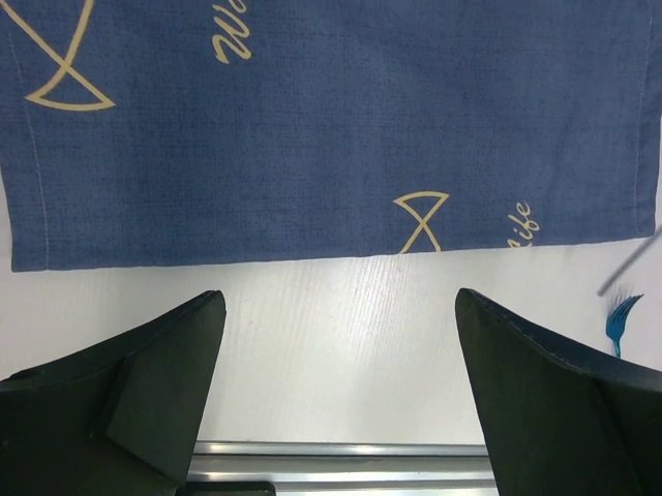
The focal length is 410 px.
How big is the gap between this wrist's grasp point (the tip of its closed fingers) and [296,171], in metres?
0.176

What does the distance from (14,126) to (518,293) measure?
41.4cm

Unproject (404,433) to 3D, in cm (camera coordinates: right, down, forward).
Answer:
(6.5, 17.5, 38.1)

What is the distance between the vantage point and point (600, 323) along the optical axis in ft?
1.357

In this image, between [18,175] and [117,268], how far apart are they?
0.274 feet

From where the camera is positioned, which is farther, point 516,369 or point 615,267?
point 615,267

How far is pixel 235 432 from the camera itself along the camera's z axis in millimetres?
338

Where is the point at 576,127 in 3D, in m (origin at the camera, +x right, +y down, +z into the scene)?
(0.213, -0.108, 0.356)

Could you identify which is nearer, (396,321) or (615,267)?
(396,321)

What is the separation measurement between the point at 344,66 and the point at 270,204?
11.5 cm

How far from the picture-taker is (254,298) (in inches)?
12.49

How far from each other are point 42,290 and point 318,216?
20.1cm

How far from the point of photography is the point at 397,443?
38.1cm

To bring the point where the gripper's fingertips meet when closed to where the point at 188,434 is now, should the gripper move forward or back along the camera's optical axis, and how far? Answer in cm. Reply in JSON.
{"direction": "back", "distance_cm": 3.3}

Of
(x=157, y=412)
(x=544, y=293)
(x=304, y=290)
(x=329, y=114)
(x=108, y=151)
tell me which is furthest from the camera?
(x=544, y=293)

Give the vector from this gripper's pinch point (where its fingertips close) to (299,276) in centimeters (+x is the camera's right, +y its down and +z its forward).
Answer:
(-3.0, 0.3, 17.3)

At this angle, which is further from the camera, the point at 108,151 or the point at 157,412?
the point at 108,151

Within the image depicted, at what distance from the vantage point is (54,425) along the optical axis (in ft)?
0.205

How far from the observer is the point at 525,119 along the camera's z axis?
1.125ft

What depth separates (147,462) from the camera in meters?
0.092

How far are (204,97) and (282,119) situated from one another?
56 millimetres

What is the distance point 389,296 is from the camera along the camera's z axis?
1.137 ft

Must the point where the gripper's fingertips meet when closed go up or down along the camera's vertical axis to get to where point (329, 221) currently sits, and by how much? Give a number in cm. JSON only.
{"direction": "up", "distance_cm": 4.0}

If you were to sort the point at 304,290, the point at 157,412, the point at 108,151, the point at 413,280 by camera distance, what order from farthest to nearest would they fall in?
the point at 413,280
the point at 304,290
the point at 108,151
the point at 157,412

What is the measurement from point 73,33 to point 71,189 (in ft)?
0.319

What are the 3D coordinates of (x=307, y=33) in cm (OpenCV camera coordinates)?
(-2.0, -15.2, 28.4)

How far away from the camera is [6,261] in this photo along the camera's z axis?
0.269 meters
